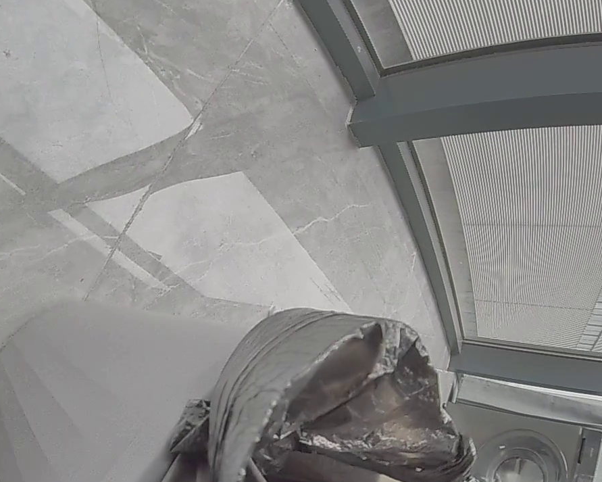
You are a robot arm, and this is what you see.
range delta the point at x=351, y=178 minus the point at x=46, y=149: 474 mm.
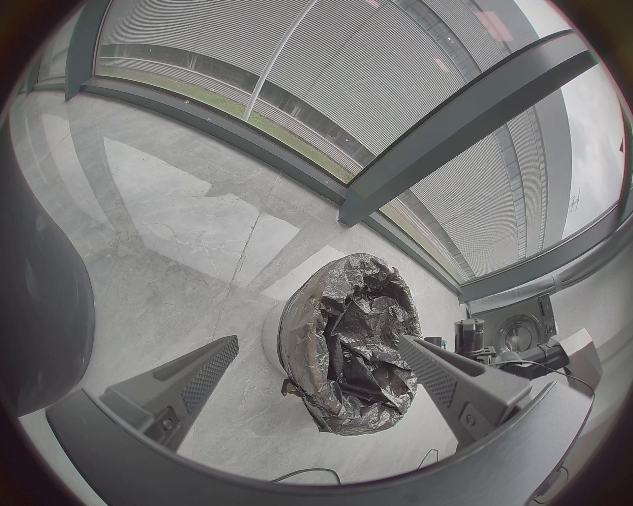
range delta the point at x=316, y=200 minus the point at x=216, y=155: 172 mm.
